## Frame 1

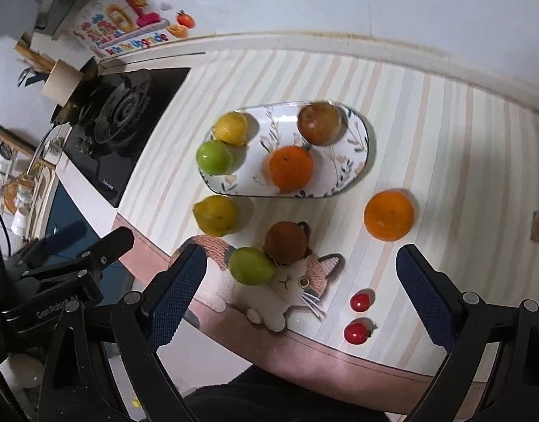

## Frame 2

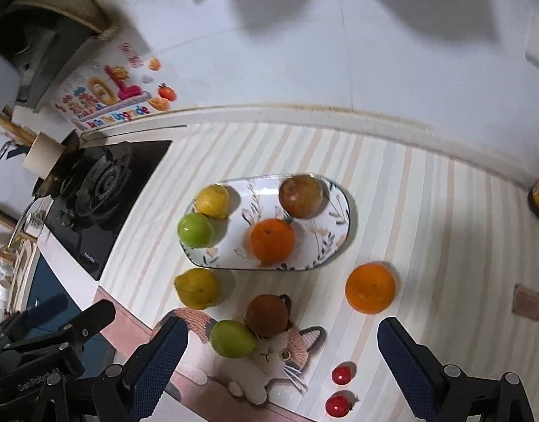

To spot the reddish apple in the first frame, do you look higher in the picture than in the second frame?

yes

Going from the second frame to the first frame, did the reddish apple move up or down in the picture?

up

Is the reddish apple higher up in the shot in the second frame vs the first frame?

no

